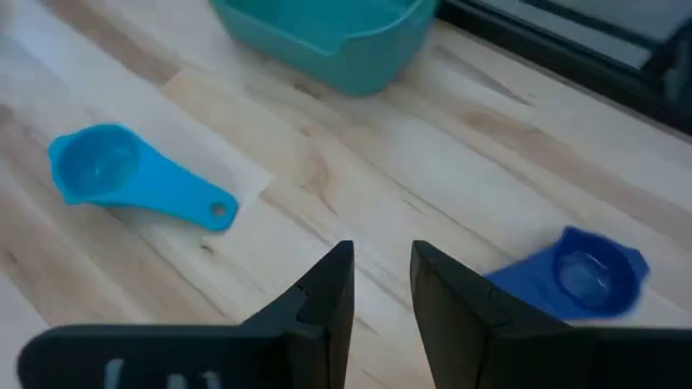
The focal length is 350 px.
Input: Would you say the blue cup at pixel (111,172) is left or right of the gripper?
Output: Left, I think.
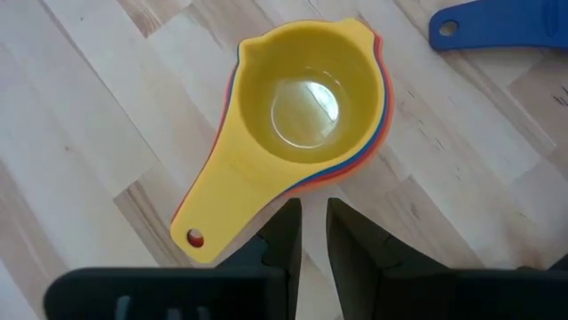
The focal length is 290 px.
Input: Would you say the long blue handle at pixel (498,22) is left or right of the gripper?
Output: Right, I think.
